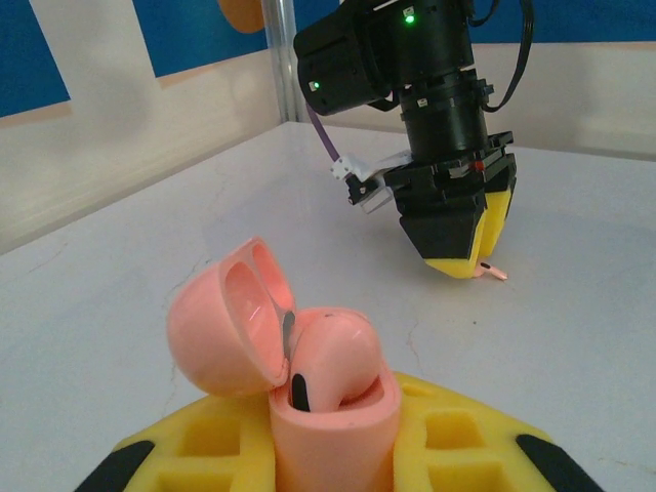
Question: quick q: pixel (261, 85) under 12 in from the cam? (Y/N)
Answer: N

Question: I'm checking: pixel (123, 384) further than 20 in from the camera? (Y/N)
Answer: N

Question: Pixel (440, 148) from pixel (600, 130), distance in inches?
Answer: 16.2

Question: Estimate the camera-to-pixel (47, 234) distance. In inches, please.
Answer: 18.5

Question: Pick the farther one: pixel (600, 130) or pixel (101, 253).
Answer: pixel (600, 130)

